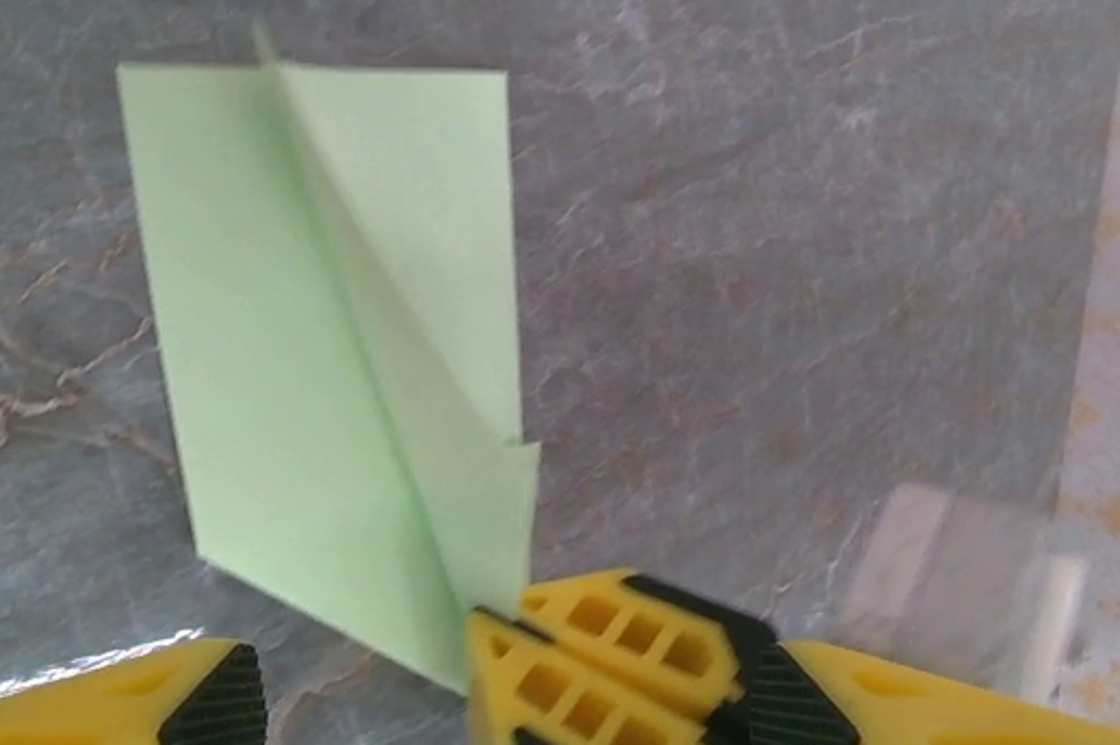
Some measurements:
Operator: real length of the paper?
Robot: around 13.3 centimeters
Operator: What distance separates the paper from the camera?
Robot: around 18.6 centimeters
